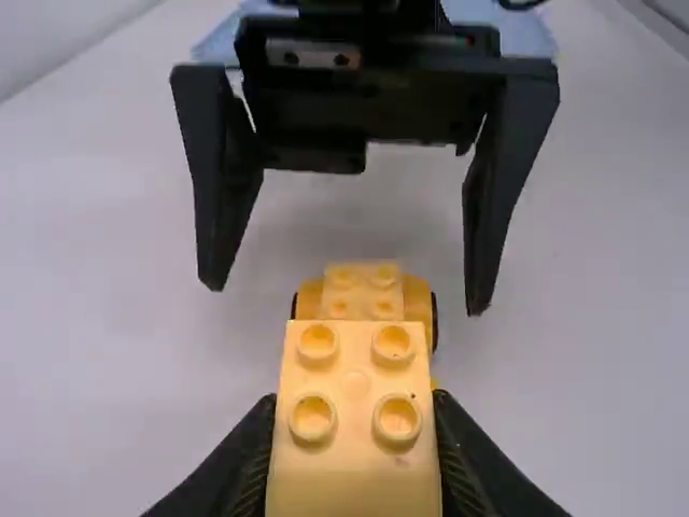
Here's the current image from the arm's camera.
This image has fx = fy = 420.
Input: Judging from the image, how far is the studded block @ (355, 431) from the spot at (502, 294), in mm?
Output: about 153 mm
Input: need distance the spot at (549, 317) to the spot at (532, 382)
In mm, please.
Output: about 39 mm
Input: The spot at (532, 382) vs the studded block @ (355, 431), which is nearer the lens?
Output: the studded block @ (355, 431)
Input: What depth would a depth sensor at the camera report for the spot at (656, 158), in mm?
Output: about 294 mm
